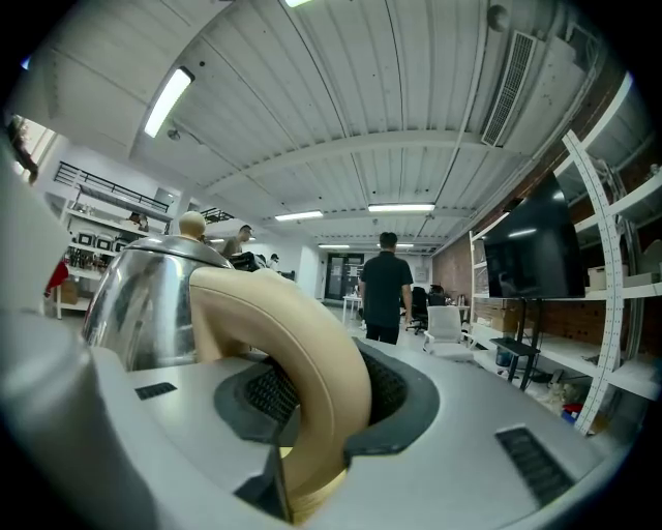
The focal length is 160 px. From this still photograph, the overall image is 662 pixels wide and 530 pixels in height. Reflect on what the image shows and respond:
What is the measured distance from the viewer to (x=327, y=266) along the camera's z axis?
18.018 feet

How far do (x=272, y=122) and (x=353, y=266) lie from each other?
440.4 centimetres

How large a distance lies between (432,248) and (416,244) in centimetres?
62.5

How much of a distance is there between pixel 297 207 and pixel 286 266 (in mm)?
2024

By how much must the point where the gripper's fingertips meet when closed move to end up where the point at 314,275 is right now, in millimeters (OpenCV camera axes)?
(-446, 438, 5251)

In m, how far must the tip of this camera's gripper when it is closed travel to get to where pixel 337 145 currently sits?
2.30

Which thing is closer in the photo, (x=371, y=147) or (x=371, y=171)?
(x=371, y=147)

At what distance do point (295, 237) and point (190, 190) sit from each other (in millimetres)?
3250

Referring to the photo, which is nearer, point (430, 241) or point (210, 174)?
point (210, 174)

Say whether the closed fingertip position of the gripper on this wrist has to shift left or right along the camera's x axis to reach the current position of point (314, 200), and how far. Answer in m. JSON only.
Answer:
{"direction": "left", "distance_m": 0.299}

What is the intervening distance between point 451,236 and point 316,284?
4.66 meters

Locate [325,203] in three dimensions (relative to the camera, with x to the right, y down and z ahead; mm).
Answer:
(-65, -1398, 3603)

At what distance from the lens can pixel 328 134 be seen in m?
1.73

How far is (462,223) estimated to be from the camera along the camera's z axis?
3164 millimetres

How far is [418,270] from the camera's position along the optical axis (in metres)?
4.80

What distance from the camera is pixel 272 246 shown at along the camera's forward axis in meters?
5.21

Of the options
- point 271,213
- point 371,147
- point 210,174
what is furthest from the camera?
point 271,213

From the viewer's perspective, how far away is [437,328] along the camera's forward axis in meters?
1.60

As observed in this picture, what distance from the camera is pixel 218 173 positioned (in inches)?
98.45

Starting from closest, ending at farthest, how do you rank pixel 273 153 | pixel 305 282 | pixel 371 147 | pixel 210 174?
pixel 371 147, pixel 273 153, pixel 210 174, pixel 305 282

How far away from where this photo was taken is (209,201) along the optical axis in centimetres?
310.1

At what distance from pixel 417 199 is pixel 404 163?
1.15 m

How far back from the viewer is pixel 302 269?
496.6cm

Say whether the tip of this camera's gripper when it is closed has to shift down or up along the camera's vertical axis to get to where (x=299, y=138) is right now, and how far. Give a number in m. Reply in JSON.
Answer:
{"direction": "up", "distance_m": 1.764}

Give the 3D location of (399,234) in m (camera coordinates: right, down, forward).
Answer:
(2.439, -0.927, 4.985)

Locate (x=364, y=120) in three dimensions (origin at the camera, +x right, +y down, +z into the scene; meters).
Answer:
(0.437, -1.686, 1.461)

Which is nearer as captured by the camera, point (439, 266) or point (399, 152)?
point (399, 152)
